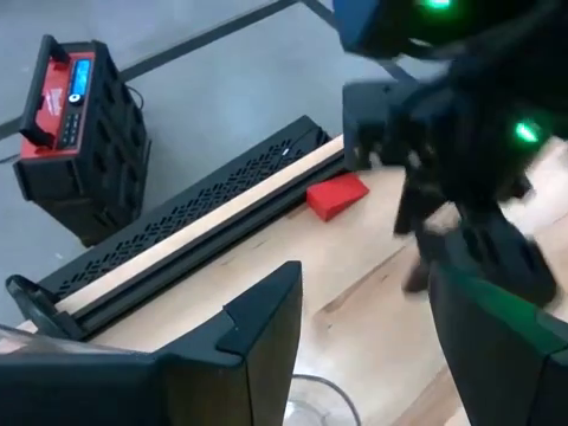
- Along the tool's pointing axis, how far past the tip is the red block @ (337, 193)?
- 26.3 cm
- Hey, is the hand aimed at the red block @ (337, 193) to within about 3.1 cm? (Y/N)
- N
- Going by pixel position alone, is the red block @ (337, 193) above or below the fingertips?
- above
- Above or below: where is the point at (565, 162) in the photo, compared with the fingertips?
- above
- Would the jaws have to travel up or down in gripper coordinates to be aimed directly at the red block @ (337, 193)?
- down
